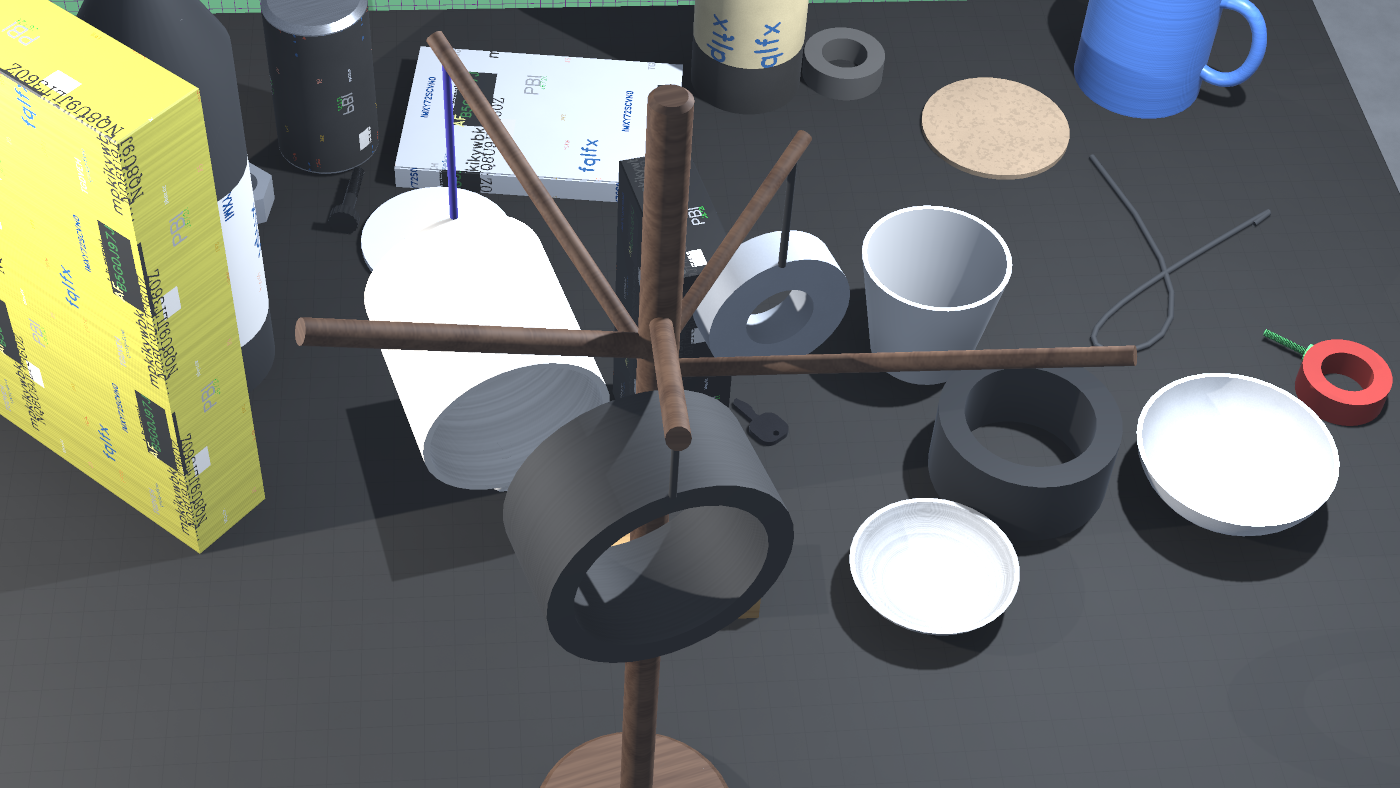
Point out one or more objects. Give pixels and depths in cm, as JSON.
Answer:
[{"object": "coaster", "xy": [995, 128], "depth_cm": 146.0}]

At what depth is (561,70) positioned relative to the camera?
4.785 ft

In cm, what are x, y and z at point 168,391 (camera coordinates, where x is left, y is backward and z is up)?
(27.1, -109.1, 0.1)

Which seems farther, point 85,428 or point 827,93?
point 827,93

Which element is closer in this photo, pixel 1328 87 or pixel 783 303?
pixel 783 303

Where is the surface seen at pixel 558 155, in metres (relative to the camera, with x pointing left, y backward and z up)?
(0.093, -1.401, 0.156)

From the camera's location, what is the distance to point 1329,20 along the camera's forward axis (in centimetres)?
300.4

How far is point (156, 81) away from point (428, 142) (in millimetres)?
415

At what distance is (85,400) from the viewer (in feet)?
3.809

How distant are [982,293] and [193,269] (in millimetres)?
488

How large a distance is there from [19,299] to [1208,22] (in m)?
0.788

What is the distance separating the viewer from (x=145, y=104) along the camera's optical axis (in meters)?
0.984

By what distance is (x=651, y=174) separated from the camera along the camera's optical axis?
0.748 m

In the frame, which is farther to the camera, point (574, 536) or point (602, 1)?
point (602, 1)

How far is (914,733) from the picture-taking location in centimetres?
113.5

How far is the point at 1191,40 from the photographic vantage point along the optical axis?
4.710 ft

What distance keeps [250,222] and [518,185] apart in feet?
0.783

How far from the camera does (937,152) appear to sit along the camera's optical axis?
1.444 metres
